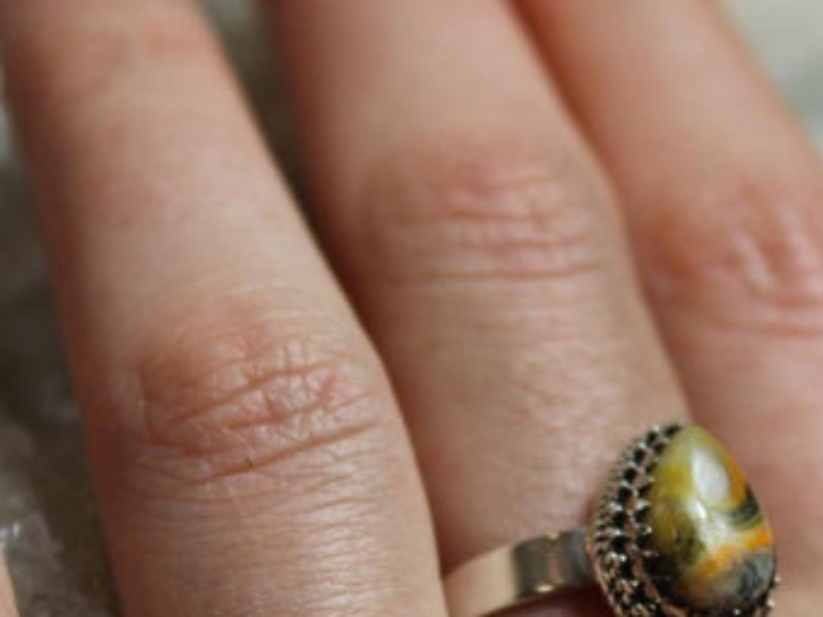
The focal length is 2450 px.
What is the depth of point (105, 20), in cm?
16.6
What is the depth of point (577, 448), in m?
0.16
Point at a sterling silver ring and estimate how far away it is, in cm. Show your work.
Pixel: (649, 552)
Edge pixels: (446, 586), (770, 533)
Size in pixels = sqrt((770 - 446)^2 + (586 - 533)^2) = 328 px
True size: about 2.0 cm
Distance from the camera = focal length * true size / size in pixels = 2450 * 2.0 / 328 = 14.9 cm
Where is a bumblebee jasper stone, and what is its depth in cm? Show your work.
Pixel: (708, 528)
Edge pixels: (681, 429), (729, 610)
Size in pixels = sqrt((729 - 681)^2 + (610 - 429)^2) = 187 px
True size: about 1.1 cm
Distance from the camera = focal length * true size / size in pixels = 2450 * 1.1 / 187 = 14.4 cm
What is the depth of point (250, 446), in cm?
14.8
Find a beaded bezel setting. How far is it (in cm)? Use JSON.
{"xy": [645, 569], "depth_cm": 14.8}
